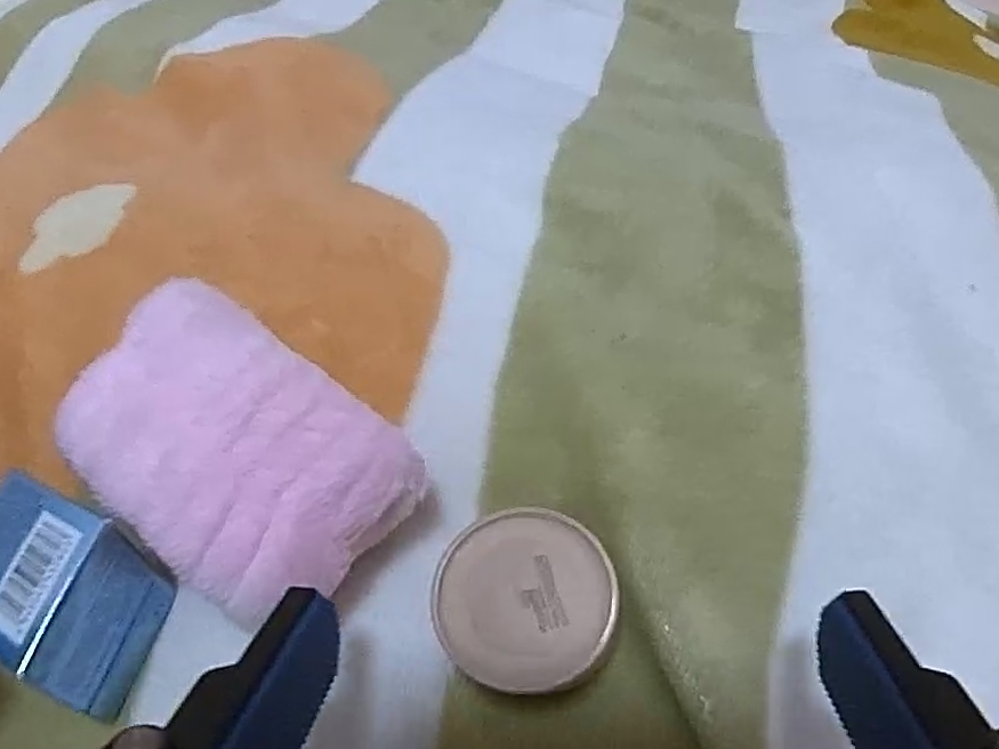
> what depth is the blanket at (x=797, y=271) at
About 174mm.
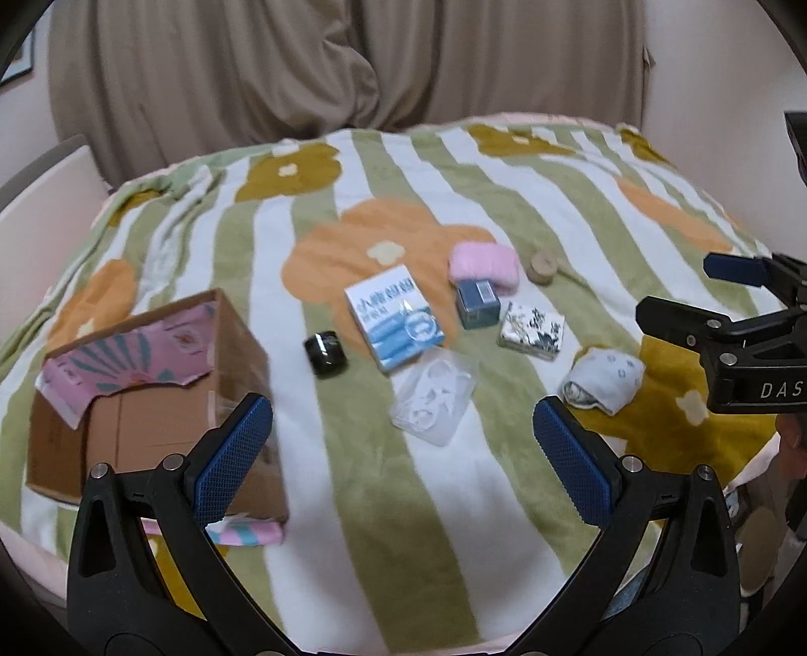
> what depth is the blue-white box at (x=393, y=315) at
About 288mm.
